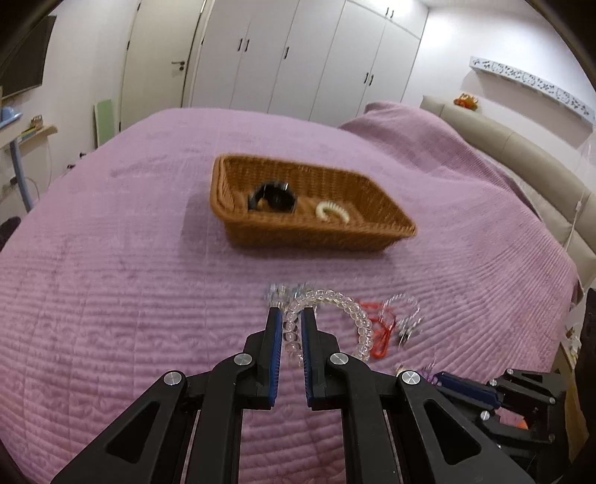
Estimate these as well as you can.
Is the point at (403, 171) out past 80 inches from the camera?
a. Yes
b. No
b
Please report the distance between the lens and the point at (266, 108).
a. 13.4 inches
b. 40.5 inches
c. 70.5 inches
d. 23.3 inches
c
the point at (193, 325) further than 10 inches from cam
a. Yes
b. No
b
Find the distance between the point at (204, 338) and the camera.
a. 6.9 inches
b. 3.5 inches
a
